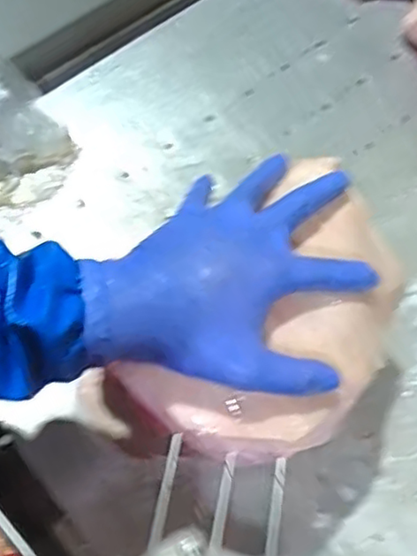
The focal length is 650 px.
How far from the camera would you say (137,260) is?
0.395 metres

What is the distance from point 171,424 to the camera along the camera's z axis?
0.411 metres

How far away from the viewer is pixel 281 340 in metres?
0.409

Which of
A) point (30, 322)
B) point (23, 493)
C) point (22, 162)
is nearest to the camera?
point (30, 322)

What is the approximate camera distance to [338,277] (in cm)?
41.6

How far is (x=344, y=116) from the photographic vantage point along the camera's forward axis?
689mm

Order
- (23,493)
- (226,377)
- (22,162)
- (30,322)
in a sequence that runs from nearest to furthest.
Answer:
1. (30,322)
2. (226,377)
3. (22,162)
4. (23,493)

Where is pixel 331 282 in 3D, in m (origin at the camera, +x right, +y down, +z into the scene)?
(0.076, 0.003, 0.414)

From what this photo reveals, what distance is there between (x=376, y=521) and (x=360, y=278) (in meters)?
0.217

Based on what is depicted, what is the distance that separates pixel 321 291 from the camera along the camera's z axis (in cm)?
41.6

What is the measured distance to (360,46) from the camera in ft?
2.356

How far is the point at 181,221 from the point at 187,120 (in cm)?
27.1

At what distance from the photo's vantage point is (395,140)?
0.679m

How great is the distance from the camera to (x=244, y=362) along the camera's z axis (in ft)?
1.247

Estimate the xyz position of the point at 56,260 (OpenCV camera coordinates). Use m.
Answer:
(-0.089, -0.010, 0.374)

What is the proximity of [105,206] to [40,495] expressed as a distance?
2.281 feet

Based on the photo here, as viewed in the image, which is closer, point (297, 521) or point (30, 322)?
point (30, 322)

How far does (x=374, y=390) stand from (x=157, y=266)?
0.885 feet

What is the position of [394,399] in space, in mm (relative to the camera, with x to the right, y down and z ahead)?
(157, 102, 571)

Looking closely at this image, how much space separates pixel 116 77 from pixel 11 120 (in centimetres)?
13.3

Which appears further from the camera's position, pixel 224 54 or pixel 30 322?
pixel 224 54

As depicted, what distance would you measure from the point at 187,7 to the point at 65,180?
25.2cm

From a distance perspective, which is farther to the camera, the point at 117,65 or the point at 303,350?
the point at 117,65
